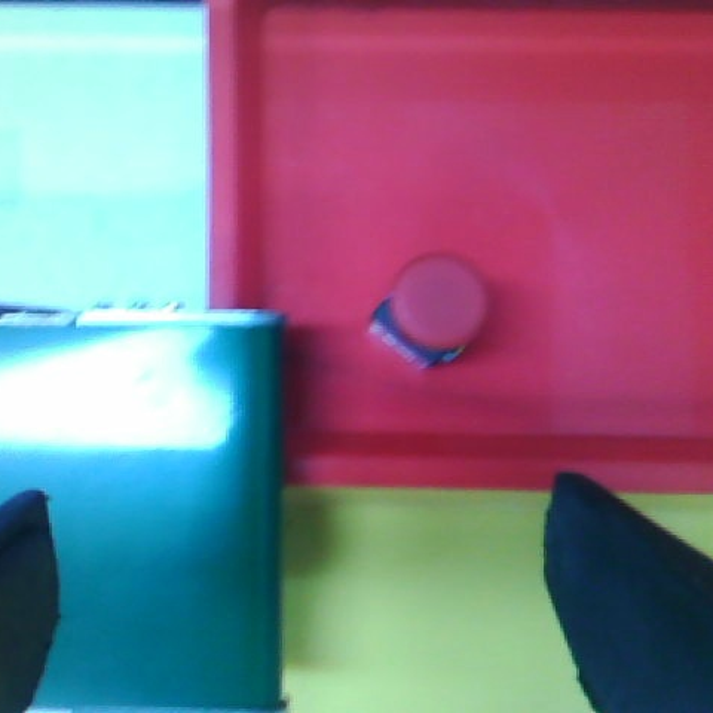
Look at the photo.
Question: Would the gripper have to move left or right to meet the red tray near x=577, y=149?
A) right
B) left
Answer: A

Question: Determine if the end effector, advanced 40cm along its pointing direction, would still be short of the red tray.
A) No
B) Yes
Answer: A

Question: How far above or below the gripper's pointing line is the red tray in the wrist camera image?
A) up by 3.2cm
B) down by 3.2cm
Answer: A

